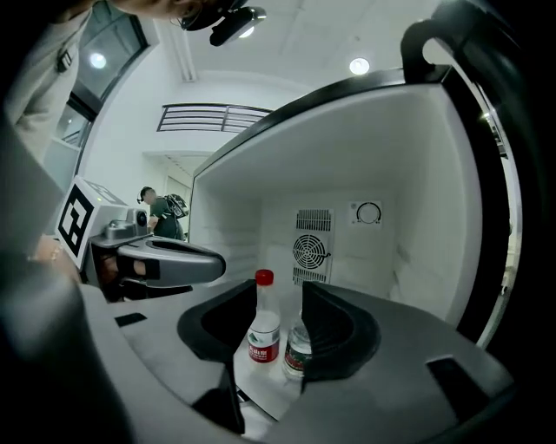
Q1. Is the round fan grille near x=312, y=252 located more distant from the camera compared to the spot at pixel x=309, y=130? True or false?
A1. true

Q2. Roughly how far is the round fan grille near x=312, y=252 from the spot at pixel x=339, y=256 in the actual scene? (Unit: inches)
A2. 2.2 inches

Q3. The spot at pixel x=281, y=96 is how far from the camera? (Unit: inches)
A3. 106.7 inches

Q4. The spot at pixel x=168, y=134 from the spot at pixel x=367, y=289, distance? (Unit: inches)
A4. 135.7 inches

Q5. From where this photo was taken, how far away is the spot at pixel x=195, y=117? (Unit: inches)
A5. 86.6 inches

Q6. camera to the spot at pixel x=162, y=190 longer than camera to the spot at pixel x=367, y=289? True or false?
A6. true

